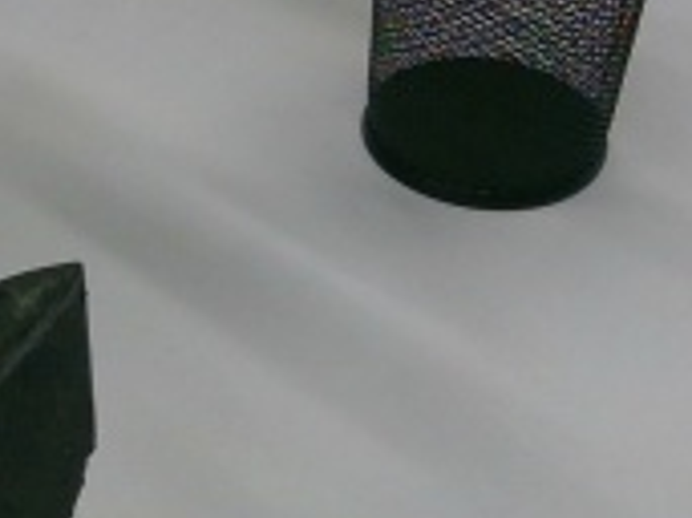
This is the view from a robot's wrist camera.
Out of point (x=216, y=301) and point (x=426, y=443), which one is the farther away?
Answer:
point (x=216, y=301)
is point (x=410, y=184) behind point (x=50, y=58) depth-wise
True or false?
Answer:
false
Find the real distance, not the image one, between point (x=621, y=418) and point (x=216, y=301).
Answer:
approx. 110 mm
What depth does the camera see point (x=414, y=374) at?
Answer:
approx. 226 mm
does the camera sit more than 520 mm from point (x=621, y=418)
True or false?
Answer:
false
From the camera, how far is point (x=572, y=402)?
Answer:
approx. 221 mm
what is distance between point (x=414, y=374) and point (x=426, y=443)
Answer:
approx. 21 mm
